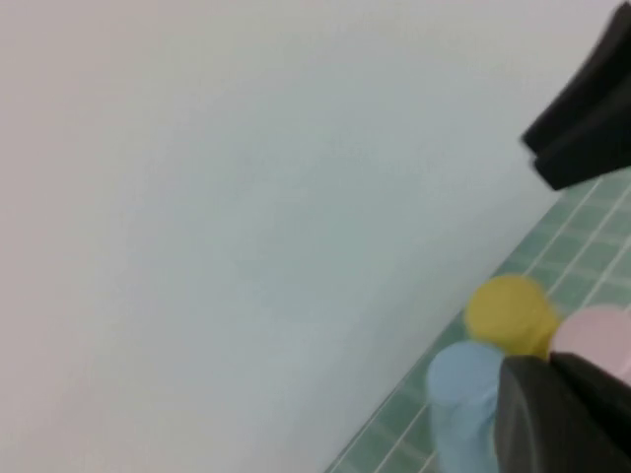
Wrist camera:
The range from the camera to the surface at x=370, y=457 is 55.8 cm.
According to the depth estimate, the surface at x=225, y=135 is 45.3 cm from the camera.
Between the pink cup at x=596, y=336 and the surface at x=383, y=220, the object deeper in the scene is the surface at x=383, y=220.
